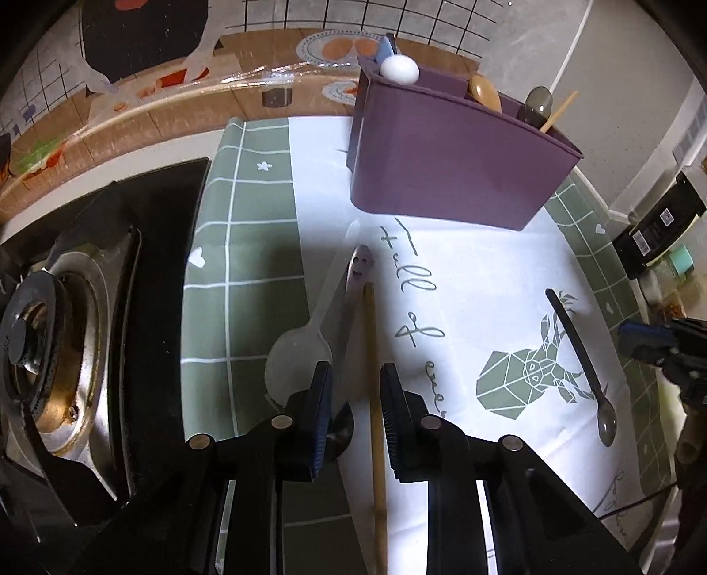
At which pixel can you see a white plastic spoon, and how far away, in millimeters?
[300,354], 142 millimeters

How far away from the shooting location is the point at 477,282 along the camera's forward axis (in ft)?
0.627

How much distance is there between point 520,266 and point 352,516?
229 mm

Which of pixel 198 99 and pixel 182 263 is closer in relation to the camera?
pixel 182 263

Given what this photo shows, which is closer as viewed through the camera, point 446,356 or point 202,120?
point 446,356

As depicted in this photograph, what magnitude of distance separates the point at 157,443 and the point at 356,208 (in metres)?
0.210

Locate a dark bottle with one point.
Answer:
[658,230]

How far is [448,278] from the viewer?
0.616 feet

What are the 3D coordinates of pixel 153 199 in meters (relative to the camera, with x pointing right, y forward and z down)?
(-0.176, 0.177, -0.087)

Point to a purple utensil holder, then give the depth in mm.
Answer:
(446, 163), 161 mm

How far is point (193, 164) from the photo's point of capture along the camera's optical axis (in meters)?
0.203

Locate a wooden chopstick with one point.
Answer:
(374, 398)

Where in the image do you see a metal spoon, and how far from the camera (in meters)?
(353, 301), 0.167 meters

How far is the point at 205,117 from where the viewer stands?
22.4cm

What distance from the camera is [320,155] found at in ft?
0.761

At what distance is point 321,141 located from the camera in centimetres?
24.2

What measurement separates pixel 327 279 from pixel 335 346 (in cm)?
4.4

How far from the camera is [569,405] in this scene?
0.153m

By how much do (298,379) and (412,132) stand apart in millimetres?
156

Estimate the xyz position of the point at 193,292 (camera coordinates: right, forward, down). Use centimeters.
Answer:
(-10.0, 14.8, -0.4)

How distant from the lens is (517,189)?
0.181m

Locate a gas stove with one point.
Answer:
(58, 335)

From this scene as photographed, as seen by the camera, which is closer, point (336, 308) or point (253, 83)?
point (336, 308)
